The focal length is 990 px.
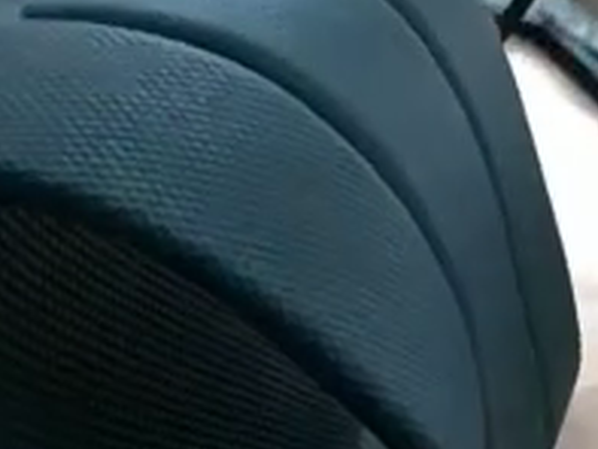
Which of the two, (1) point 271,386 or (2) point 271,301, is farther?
(1) point 271,386

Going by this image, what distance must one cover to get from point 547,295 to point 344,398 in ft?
0.21

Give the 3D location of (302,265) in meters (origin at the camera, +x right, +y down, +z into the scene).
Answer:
(0.000, 0.004, 0.086)

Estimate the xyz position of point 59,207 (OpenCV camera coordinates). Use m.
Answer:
(-0.019, -0.001, 0.082)

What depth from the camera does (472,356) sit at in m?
0.10

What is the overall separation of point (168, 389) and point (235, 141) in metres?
0.04

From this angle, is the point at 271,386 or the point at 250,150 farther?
the point at 271,386

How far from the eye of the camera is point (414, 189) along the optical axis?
0.10 meters

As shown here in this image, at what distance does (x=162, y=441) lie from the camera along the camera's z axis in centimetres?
11.3

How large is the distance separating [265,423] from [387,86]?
0.139 ft

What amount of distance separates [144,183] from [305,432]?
5.0 cm

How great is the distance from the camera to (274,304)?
8.2 cm

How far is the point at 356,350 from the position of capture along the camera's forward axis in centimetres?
8.5

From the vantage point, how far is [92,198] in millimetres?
81

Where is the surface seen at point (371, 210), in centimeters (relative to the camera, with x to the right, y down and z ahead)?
(0.7, -0.1, 9.5)

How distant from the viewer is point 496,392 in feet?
0.36

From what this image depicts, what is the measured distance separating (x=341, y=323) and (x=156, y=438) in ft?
0.12

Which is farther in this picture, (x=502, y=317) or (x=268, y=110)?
(x=502, y=317)

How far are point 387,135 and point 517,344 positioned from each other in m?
0.04

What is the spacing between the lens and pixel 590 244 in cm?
53.9

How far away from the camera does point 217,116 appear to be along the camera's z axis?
9.0 cm
